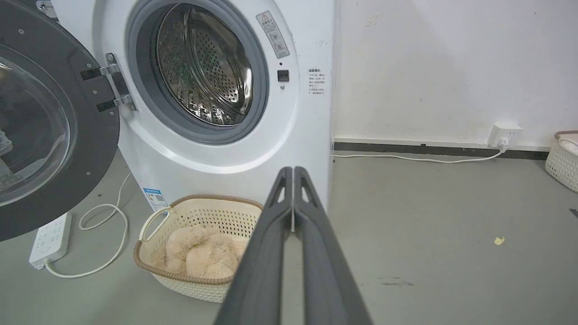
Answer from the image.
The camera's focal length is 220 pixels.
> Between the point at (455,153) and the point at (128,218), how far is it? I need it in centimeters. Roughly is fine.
Estimated: 136 centimeters.
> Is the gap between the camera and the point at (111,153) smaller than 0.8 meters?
Yes
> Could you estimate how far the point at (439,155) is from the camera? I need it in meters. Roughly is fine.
I'd estimate 0.98 meters.
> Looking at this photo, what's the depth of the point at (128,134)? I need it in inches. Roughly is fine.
The depth is 23 inches.
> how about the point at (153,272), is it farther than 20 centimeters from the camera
Yes
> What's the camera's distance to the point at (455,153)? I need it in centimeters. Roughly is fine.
Close to 96 centimeters.
